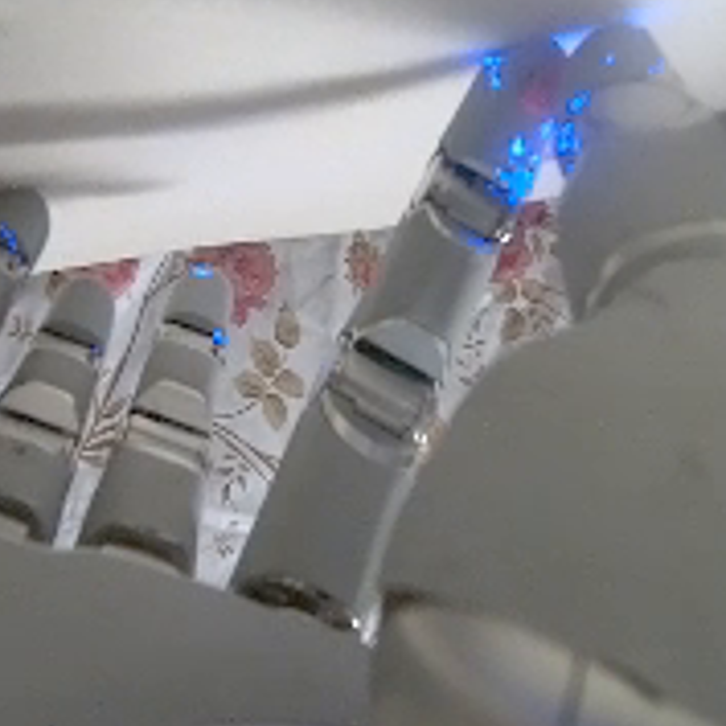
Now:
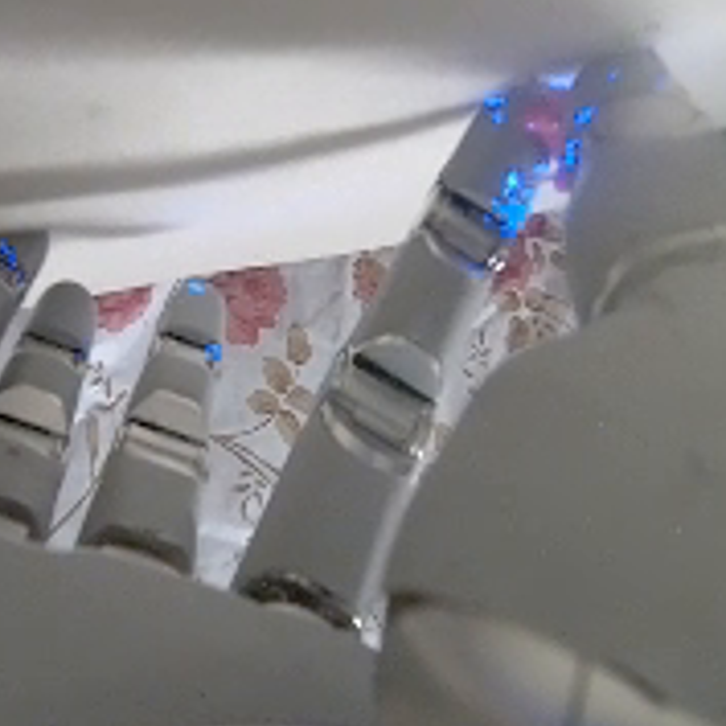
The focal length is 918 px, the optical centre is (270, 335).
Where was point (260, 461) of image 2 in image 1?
[245, 445]
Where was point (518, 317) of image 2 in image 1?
[515, 308]
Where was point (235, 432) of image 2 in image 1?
[222, 416]
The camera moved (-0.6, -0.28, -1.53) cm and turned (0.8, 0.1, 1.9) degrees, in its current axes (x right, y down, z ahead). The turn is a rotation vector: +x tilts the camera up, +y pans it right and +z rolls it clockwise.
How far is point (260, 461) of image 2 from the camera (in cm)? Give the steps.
Same point in image 1: (245, 445)
Lens distortion: small, but non-square pixels can throw off triangulation
Depth by eye: about 58.2 cm
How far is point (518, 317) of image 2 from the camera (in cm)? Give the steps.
Same point in image 1: (515, 308)
Lens distortion: small
Without the rotation = (515, 308) rotated by (-0.8, -0.1, -1.9) degrees = (512, 313)
Parallax in x = 512 - 518 = -6 px, too small to triangulate
Depth by eye: about 68.2 cm
